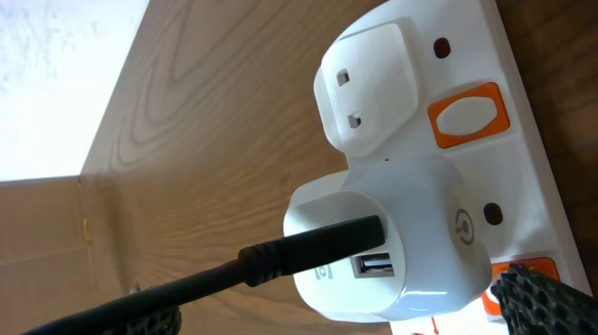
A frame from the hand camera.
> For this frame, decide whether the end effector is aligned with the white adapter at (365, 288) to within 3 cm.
yes
